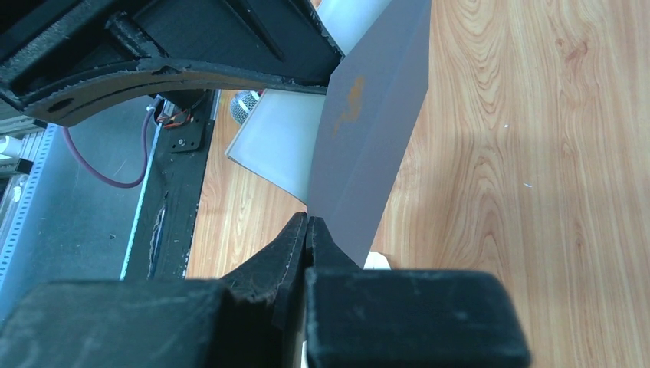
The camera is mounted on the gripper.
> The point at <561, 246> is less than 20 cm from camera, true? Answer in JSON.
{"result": false}
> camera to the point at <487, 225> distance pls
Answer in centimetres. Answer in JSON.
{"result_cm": 31.1}
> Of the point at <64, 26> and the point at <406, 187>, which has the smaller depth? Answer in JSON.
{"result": "point at <64, 26>"}
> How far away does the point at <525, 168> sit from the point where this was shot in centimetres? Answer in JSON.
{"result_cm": 31.2}
